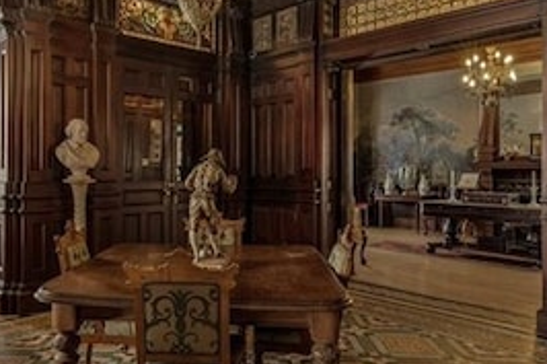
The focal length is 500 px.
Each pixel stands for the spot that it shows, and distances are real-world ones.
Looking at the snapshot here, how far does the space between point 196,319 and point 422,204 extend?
27.6 ft

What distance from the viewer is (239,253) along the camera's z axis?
3489mm

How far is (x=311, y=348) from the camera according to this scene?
2.94 metres

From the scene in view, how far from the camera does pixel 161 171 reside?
6508mm

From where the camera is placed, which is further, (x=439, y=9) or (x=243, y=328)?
(x=439, y=9)

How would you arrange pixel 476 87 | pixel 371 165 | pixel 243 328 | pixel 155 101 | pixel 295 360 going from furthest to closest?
pixel 371 165, pixel 476 87, pixel 155 101, pixel 295 360, pixel 243 328

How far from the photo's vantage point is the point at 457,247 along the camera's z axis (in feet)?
32.6

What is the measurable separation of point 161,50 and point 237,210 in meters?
2.53

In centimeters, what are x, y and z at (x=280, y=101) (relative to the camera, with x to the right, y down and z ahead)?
(3, -114, 700)

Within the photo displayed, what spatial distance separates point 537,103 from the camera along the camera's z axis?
12.3 m

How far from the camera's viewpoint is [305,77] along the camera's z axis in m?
6.71

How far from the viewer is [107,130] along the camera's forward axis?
5.70 m

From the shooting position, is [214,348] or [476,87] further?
[476,87]

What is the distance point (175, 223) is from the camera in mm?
6563

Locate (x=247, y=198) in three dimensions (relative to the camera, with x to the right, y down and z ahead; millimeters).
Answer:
(-451, 227, 7347)

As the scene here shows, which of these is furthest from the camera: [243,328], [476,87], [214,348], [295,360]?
[476,87]

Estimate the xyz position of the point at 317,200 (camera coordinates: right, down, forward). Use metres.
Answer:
(0.51, 0.23, 6.66)

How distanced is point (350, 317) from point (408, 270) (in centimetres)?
302

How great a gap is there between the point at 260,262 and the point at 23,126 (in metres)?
3.18

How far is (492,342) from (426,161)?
953cm

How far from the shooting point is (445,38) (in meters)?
5.59

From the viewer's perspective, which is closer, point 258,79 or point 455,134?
point 258,79

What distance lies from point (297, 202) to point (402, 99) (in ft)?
26.4
